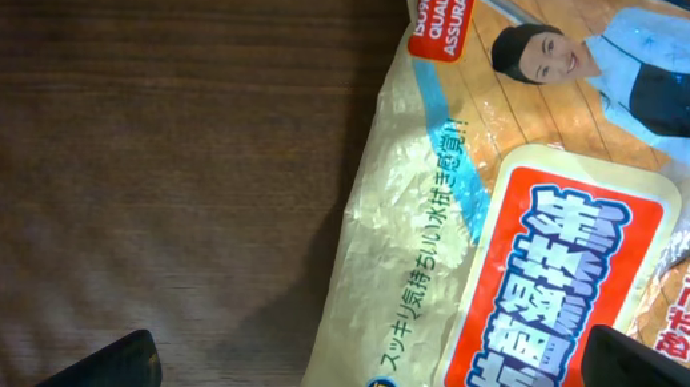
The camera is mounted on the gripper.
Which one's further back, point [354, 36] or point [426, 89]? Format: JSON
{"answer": "point [354, 36]"}
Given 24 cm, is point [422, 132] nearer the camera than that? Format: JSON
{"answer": true}
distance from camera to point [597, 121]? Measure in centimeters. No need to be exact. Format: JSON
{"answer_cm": 12}
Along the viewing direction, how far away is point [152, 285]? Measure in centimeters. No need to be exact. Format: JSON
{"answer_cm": 19}
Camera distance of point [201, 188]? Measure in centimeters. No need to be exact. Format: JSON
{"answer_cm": 17}
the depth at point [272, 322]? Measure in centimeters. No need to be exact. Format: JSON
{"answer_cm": 19}
